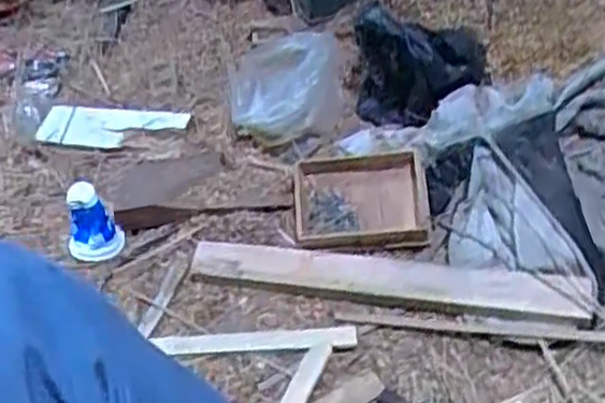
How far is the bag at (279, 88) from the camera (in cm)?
109.2
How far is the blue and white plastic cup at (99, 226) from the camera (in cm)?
97.2
